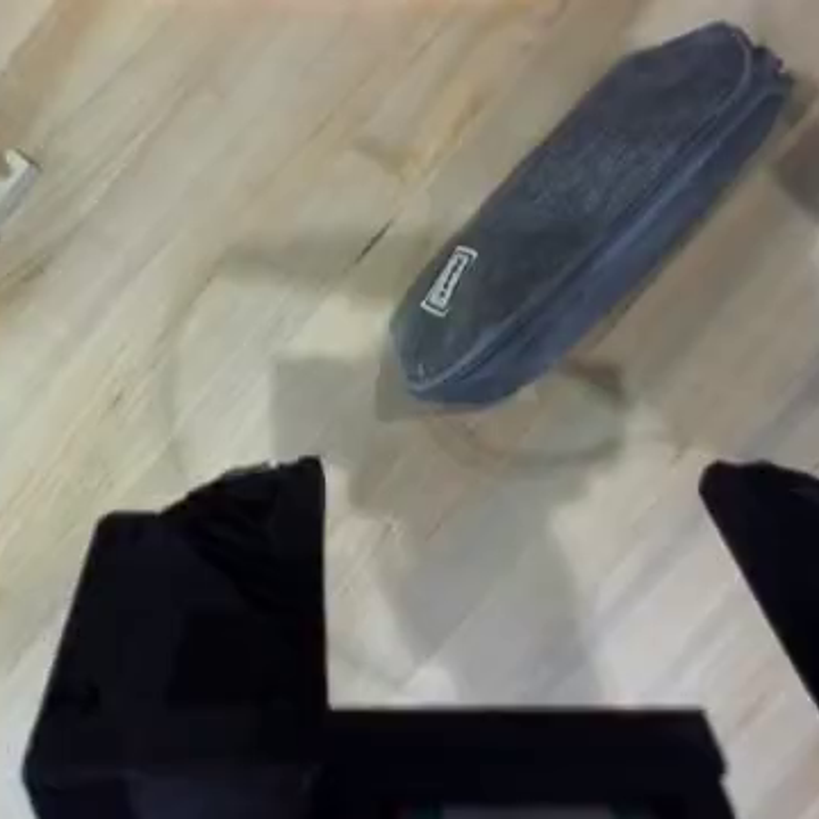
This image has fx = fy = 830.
From this photo, how wide is the bag near column 599, row 203? 8.9 centimetres
Please, the length of the bag near column 599, row 203? 23.0 centimetres
From where this photo was taken, how far away is the bag near column 599, row 203? 38.3 centimetres
